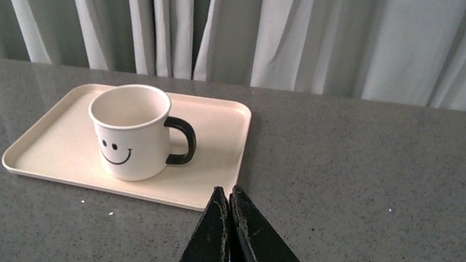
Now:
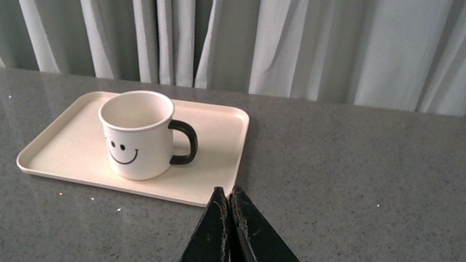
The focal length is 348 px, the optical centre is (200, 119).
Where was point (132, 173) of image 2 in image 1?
[125, 174]
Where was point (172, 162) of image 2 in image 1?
[169, 161]
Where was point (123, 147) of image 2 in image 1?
[115, 146]
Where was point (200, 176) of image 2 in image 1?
[199, 176]
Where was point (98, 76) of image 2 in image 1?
[92, 66]
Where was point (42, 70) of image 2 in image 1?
[33, 61]
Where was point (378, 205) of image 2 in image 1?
[390, 210]
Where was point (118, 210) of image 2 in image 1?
[110, 214]
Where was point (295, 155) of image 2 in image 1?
[300, 154]
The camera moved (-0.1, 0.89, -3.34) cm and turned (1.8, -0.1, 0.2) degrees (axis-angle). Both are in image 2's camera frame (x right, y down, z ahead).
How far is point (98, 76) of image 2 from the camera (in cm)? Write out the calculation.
In image 1: (92, 66)
Lens distortion: small
With the camera's turn undone = (92, 66) rotated by (-1.8, 0.1, -0.2) degrees = (93, 78)
Parallax in x = 93 - 98 = -5 px, too small to triangulate
Depth by eye ≈ 73.3 cm
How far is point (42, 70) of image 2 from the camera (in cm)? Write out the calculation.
In image 1: (33, 61)
Lens distortion: small
With the camera's turn undone = (33, 61) rotated by (-1.8, 0.1, -0.2) degrees = (34, 73)
Parallax in x = 34 - 42 = -8 px, too small to triangulate
Depth by eye ≈ 76.0 cm
